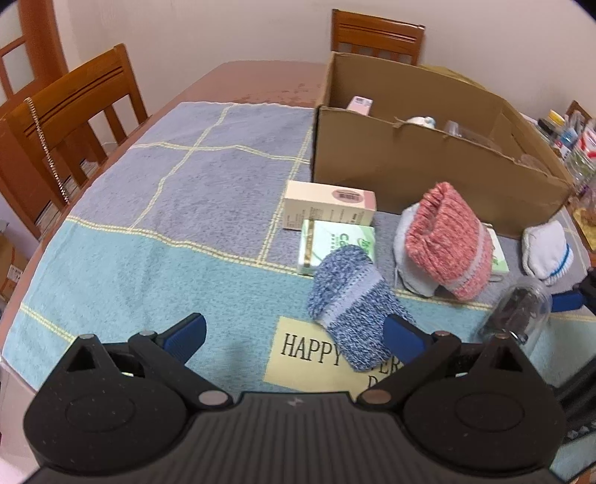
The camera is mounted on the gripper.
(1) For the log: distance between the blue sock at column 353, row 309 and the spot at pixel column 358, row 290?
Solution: 1.3 centimeters.
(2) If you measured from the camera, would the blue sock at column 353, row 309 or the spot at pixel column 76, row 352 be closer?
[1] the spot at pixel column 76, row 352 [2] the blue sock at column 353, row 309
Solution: 1
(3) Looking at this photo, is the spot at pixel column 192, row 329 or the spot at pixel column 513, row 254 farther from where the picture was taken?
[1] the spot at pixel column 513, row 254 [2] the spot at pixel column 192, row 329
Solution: 1
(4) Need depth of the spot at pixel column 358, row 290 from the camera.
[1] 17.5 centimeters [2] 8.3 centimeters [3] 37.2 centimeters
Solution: 1
